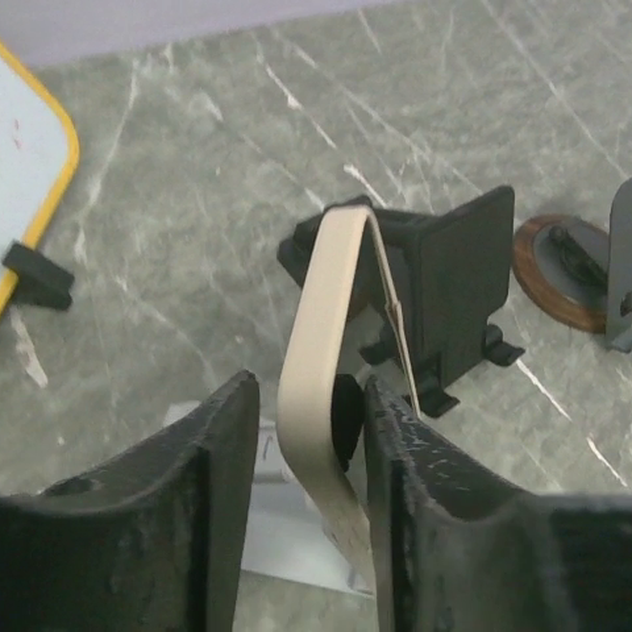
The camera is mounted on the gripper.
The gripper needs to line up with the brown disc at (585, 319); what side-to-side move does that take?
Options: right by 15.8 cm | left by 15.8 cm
right by 15.8 cm
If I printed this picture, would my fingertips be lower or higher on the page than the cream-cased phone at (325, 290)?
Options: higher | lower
lower
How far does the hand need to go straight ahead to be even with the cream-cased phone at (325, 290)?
1.0 cm
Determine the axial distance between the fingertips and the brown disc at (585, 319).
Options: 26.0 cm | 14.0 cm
14.0 cm
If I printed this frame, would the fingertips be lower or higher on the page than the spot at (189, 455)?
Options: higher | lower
higher
